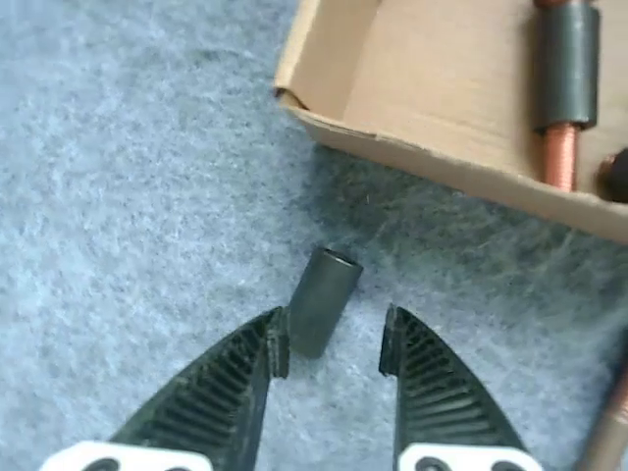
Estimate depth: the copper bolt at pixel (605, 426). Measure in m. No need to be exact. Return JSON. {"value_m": 0.13}
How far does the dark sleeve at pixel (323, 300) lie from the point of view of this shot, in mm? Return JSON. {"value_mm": 144}
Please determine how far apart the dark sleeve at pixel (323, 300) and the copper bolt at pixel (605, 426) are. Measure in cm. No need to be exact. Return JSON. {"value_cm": 9}
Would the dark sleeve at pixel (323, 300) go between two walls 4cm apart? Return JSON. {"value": true}
